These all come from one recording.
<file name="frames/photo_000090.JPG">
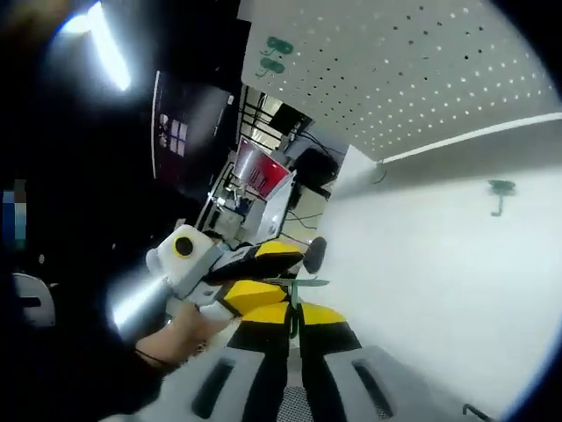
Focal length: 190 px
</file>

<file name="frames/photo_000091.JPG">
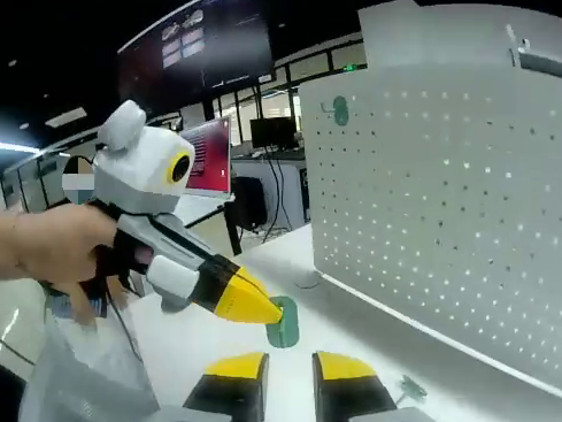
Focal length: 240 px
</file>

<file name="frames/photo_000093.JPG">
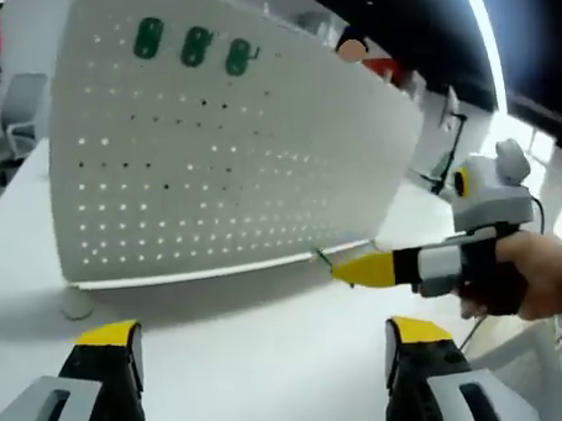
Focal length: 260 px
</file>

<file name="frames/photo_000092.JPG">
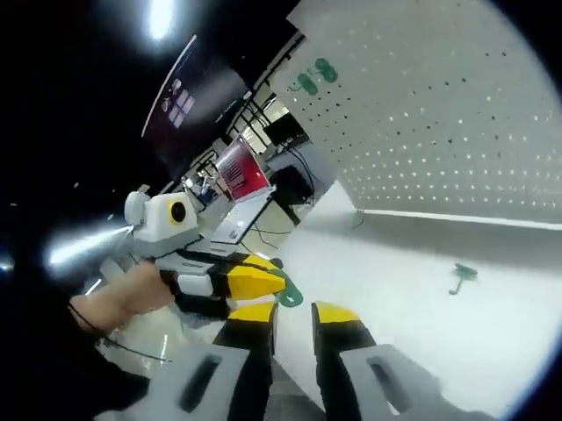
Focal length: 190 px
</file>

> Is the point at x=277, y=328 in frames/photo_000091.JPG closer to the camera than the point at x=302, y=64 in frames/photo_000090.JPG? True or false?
true
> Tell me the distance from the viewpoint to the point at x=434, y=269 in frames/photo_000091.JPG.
0.3 metres
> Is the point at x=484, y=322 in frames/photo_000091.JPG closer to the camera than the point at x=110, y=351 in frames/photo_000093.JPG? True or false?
false
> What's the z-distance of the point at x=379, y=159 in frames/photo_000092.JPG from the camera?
0.3 metres
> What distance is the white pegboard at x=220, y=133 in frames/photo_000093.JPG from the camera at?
0.3 metres
